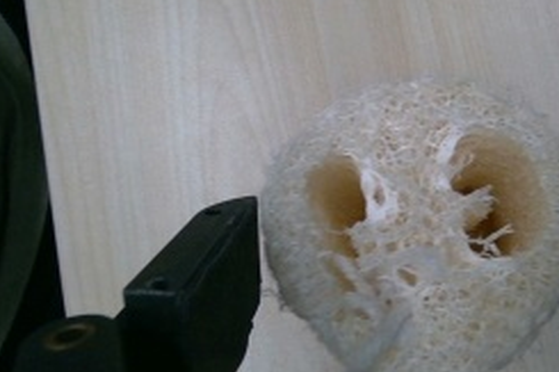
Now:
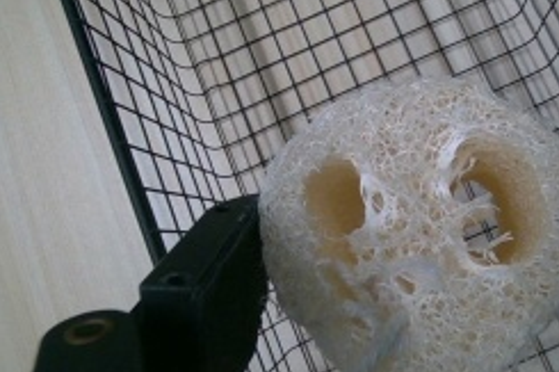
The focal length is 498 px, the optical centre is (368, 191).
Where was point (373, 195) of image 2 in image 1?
moved
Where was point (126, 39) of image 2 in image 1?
out of view
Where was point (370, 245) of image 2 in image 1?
moved
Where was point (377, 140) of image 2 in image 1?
moved
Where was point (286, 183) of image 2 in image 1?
moved
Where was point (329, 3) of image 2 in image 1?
out of view
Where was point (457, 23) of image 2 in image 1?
out of view
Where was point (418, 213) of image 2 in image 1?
moved
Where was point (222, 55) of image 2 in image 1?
out of view
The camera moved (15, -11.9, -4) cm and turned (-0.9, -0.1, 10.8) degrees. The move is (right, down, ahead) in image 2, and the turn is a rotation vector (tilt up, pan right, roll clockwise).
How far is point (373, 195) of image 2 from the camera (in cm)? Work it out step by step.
In image 1: it moved, so can't triangulate
Estimated depth: about 8.4 cm
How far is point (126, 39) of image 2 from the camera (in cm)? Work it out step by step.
In image 1: out of view, so can't triangulate
Estimated depth: about 22.7 cm
